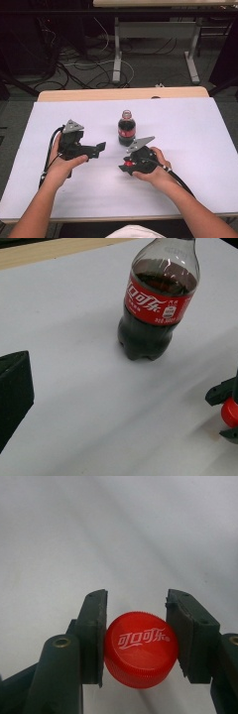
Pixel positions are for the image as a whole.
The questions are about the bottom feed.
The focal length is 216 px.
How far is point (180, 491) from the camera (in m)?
0.179
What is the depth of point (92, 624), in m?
0.075
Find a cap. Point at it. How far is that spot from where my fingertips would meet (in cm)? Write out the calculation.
Where the fingertips would meet: pixel (134, 611), depth ≈ 11.2 cm
Cap: pixel (141, 650), depth ≈ 8.0 cm
Forward = object depth − fingertip depth = 8.0 − 11.2 = -3.2 cm
Right of the fingertips ≈ 0.0 cm
Down from the fingertips ≈ 1.2 cm
Straight-line distance = √(forward² + right² + down²) = √((-3.2)² + 0.0² + 1.2²) = 3.4 cm
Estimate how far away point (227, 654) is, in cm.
6.4
